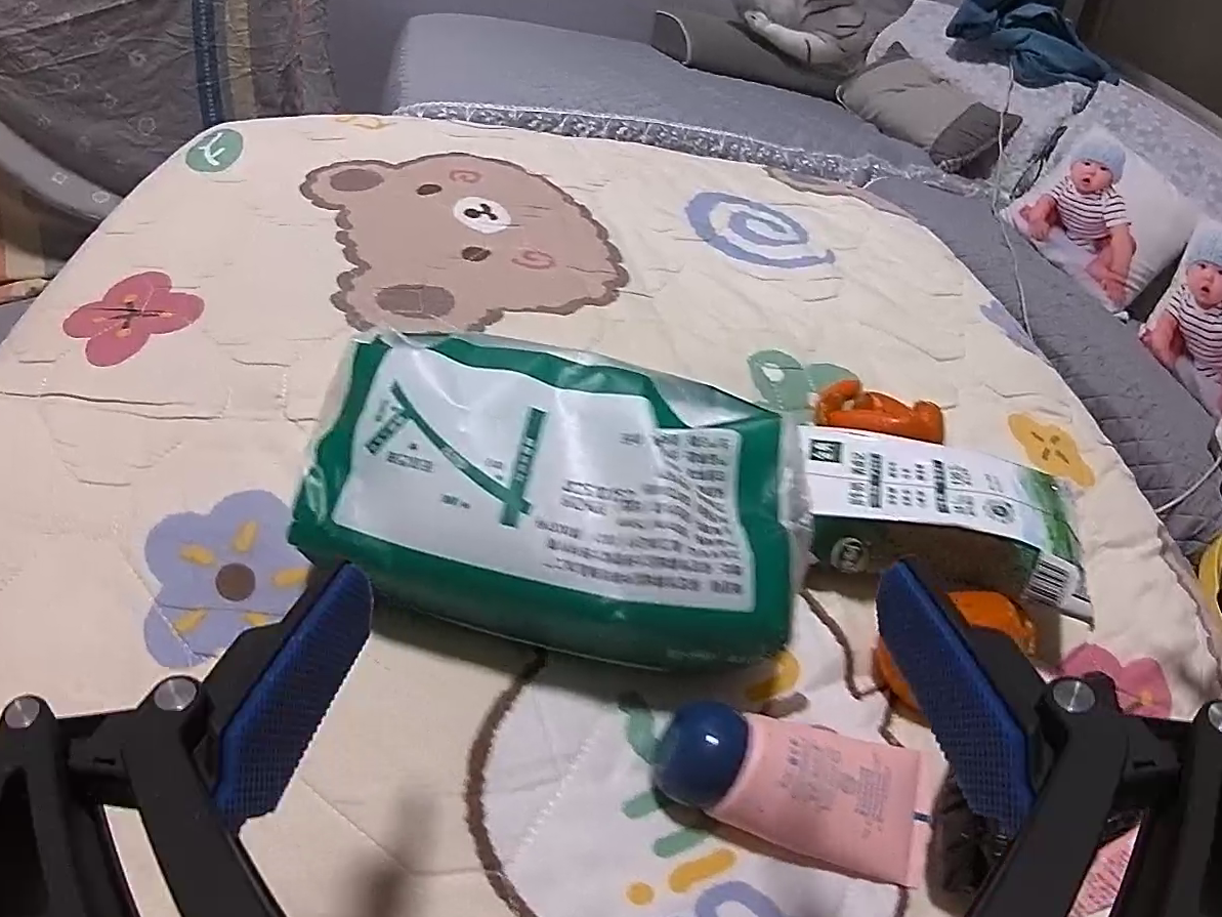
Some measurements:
**Question:** Which is safer from a crop that removes the bottom part of the photo, the green-and-white tissue pack or the pink tube?
**Answer:** The green-and-white tissue pack

**Question:** Would shoving the pink tube rightward bring it closer to the middle of the picture?
**Answer:** No

**Question:** The pink tube would end up on which side, right or left, if the picture were turned through 180°?
**Answer:** Left

